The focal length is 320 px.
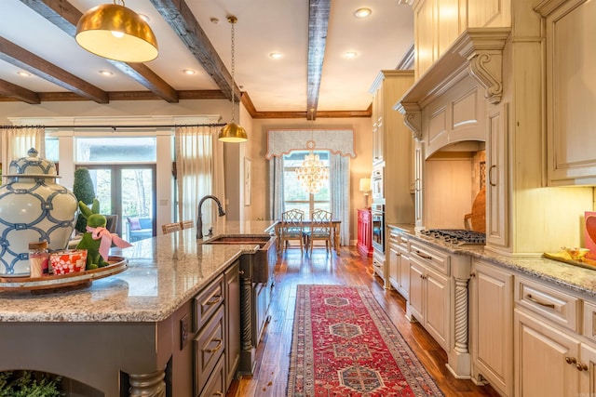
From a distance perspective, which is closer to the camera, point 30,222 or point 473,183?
point 30,222

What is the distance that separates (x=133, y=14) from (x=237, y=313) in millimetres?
1780

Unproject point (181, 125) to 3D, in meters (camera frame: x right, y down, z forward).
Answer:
(-2.13, -1.33, 5.81)

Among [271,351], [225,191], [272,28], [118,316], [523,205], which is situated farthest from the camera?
[225,191]

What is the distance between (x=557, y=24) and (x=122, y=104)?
20.6 ft

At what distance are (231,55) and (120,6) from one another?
9.71 feet

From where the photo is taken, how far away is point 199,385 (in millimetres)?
1297

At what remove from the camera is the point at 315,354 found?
242 cm

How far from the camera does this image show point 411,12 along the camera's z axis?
11.0ft

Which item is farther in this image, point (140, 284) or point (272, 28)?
point (272, 28)

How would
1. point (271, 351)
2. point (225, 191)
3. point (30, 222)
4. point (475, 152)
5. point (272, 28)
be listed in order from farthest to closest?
point (225, 191) → point (272, 28) → point (475, 152) → point (271, 351) → point (30, 222)

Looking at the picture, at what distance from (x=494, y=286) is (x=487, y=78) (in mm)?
1218

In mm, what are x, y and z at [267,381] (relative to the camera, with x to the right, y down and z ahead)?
(-197, 1195, 2072)

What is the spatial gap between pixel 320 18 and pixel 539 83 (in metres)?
2.24

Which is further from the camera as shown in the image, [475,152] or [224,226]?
[224,226]

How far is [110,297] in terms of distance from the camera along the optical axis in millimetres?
1041

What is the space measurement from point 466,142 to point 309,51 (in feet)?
7.45

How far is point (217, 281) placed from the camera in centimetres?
156

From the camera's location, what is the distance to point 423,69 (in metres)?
2.97

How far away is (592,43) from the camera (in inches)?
57.8

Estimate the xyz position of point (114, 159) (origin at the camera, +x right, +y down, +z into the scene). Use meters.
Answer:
(-3.51, -0.75, 6.07)

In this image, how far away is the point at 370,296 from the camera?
12.5 feet

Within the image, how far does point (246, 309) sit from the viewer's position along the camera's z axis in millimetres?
2109
